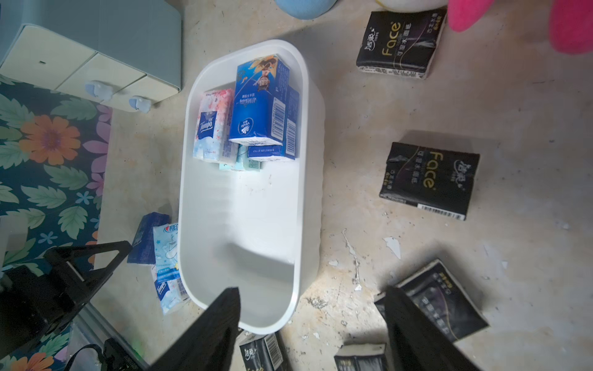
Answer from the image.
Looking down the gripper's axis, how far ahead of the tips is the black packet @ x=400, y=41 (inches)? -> 5.6 inches
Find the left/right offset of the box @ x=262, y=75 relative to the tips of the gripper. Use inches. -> 1.5 inches left
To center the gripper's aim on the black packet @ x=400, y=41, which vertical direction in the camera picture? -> Up
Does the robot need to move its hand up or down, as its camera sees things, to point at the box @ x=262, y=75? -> Up
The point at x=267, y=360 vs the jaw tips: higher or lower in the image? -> Lower
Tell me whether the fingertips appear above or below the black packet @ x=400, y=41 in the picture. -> Below
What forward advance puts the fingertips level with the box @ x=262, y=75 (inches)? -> 5.9 inches
